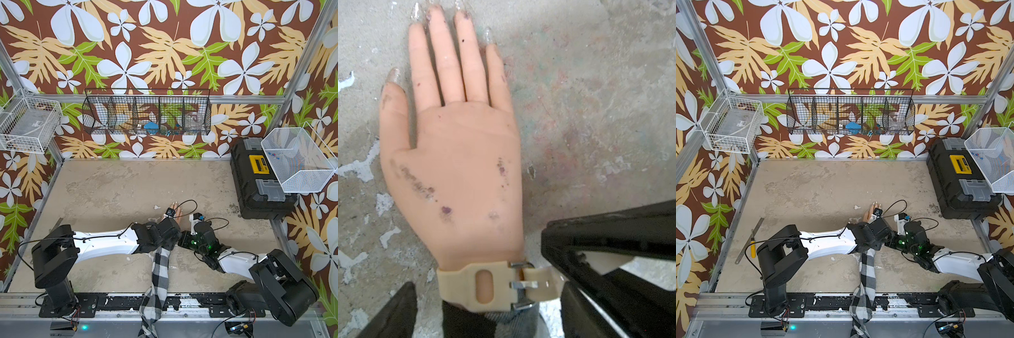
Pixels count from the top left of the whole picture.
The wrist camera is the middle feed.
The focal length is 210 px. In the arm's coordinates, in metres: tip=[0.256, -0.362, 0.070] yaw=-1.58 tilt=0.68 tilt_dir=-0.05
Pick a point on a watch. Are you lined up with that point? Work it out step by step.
Watch: pixel (485, 285)
Going straight down, the gripper lands at: (490, 289)
Gap right in the picture ≈ -0.003 m
Gap up in the picture ≈ 0.002 m
Picture right, in the arm's axes = (cos(yaw), sin(yaw)) = (cos(-1.58), sin(-1.58)) = (-0.009, -1.000)
Picture up, in the arm's axes = (-sin(yaw), cos(yaw)) = (1.000, -0.009)
Move = gap right × picture right + gap up × picture up = -0.003 × (-0.009, -1.000) + 0.002 × (1.000, -0.009) = (0.002, 0.003) m
Goal = tip + move = (0.256, -0.362) + (0.002, 0.003) = (0.258, -0.359) m
Distance to move = √(0.002² + 0.003²) = 0.004 m
Lined up (within 0.02 m)? 0.004 < 0.02, so yes
